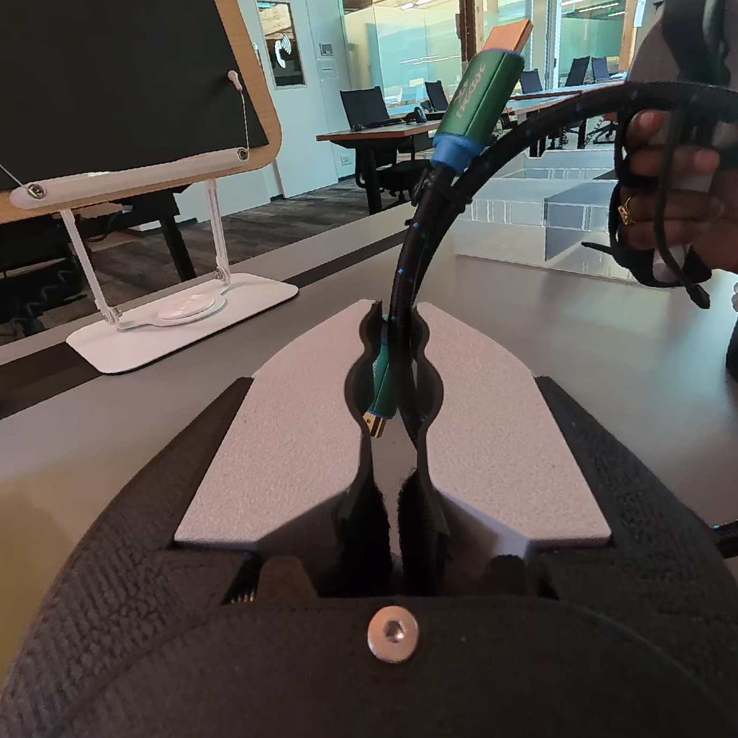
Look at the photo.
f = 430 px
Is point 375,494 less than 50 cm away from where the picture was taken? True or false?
true
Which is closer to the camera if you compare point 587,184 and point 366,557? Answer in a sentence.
Point 366,557 sits closer.
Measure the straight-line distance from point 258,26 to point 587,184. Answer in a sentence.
It's about 544.5 cm.
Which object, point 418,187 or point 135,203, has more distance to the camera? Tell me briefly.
Point 135,203, by depth.
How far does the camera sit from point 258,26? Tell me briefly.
Estimated at 436.5 cm.
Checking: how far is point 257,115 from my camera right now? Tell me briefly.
48.4 cm or so.
